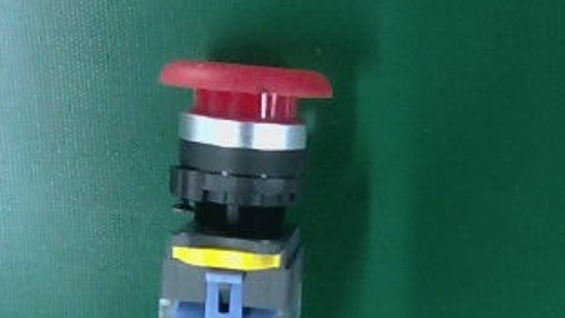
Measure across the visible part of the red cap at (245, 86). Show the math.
Real size ≈ 1.1 cm
Opposite edges: (243, 118), (247, 66)
Size in the image = sqrt((247 - 243)^2 + (118 - 66)^2) = 52 px
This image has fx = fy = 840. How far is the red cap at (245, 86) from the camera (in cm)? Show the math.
Depth = focal length * real size / size in the image = 840 * 1.1 / 52 = 17.8 cm
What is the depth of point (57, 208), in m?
0.21
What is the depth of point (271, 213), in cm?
18.9
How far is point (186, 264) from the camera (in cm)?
18.5
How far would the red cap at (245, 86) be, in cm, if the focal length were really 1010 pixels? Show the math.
Depth = focal length * real size / size in the image = 1010 * 1.1 / 52 = 21.4 cm
